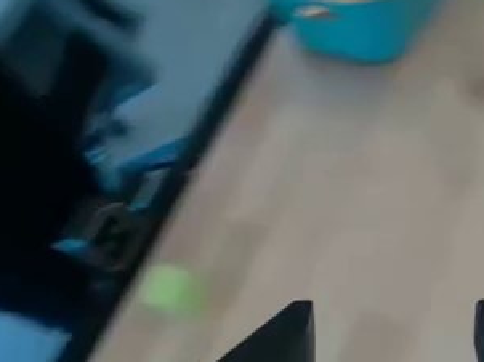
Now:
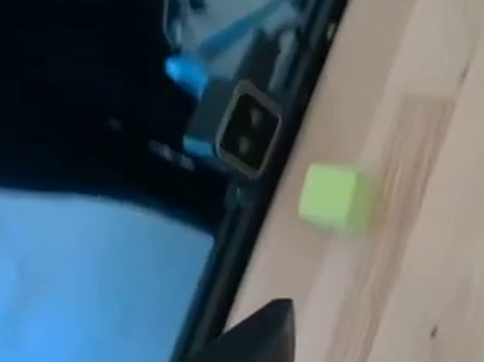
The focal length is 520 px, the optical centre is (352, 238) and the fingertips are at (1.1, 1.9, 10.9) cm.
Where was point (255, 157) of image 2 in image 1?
[118, 254]
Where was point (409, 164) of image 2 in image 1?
[231, 270]
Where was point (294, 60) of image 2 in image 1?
[157, 190]
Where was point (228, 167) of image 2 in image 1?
[94, 260]
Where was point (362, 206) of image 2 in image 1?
[193, 299]
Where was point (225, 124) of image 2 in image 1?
[97, 229]
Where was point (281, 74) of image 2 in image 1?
[143, 200]
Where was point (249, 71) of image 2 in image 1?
[124, 193]
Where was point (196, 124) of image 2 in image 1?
[66, 233]
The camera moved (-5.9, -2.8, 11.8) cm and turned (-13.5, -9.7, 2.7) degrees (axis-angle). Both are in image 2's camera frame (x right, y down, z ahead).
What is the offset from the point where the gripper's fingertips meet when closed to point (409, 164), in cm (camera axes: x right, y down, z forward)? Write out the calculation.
Match in image 1: (231, 270)
Lens distortion: small
Corrected for the turn = (231, 270) rotated by (13.5, 9.7, -2.7) degrees = (319, 151)
Shift in x = 319 − 409 = -90 px
Pixels from centre = 319 − 352 = -33 px
Depth = (focal length × move right − pixels from centre × move ahead) ÷ shift = (520 × (-5.9) − (-33) × 11.8) ÷ (-90) = (-3068 − (-389.4)) ÷ (-90) = -2678.6 ÷ (-90) = 29.8 cm
Right of the camera = (x − centre x) × depth ÷ focal length = (409 − 352) × 29.8 ÷ 520 = 3.3 cm
Down from the camera = (y − centre y) × depth ÷ focal length = (164 − 238) × 29.8 ÷ 520 = -4.2 cm
Offset = (right, down, depth) − fingertips = (3.3, -4.2, 29.8) − (1.1, 1.9, 10.9) = (2.2, -6.1, 18.9) cm
Would closing now pinch that exact spot? no
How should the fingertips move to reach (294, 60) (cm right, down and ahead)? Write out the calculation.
Match in image 1: (157, 190)
Lens distortion: small
Corrected for the turn = (157, 190) rotated by (13.5, 9.7, -2.7) degrees = (241, 74)
Shift in x = 241 − 294 = -53 px
Pixels from centre = 241 − 352 = -111 px
Depth = (focal length × move right − pixels from centre × move ahead) ÷ shift = (520 × (-5.9) − (-111) × 11.8) ÷ (-53) = (-3068 − (-1309.8)) ÷ (-53) = -1758.2 ÷ (-53) = 33.2 cm
Right of the camera = (x − centre x) × depth ÷ focal length = (294 − 352) × 33.2 ÷ 520 = -3.7 cm
Down from the camera = (y − centre y) × depth ÷ focal length = (60 − 238) × 33.2 ÷ 520 = -11.4 cm
Offset = (right, down, depth) − fingertips = (-3.7, -11.4, 33.2) − (1.1, 1.9, 10.9) = (-4.8, -13.3, 22.3) cm
Would closing now pinch that exact spot? no
